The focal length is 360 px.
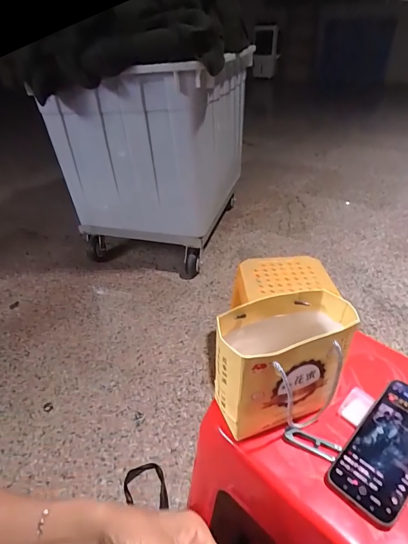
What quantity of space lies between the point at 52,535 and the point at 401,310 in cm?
133.2

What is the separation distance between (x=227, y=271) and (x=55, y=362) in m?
0.742

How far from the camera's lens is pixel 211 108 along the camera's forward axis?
3.949 feet

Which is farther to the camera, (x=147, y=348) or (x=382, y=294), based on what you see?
(x=382, y=294)

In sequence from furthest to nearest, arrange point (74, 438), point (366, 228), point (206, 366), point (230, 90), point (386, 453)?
point (366, 228) > point (230, 90) > point (206, 366) > point (74, 438) > point (386, 453)

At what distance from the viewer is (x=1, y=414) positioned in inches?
39.73

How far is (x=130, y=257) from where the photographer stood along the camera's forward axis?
162.2 cm

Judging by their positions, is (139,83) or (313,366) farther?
(139,83)

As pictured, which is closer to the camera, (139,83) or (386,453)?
(386,453)

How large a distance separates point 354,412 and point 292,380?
135mm

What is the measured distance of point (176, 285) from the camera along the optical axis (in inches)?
58.90

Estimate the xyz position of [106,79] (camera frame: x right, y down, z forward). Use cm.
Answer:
(-27.7, -54.7, 103.5)

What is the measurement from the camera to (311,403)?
458 millimetres

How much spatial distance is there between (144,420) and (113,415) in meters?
0.092

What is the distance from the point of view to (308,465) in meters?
0.428

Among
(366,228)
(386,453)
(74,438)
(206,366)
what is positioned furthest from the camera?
(366,228)

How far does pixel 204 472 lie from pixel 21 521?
0.256m

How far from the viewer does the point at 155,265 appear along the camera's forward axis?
157.8cm

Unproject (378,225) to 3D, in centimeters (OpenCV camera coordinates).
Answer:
(85.4, -22.8, 177.7)

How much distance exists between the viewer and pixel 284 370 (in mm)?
399

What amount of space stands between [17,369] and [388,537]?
109.0 centimetres

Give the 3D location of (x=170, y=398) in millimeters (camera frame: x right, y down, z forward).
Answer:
(-98, 370, 1065)

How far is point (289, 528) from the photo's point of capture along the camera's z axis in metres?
0.457
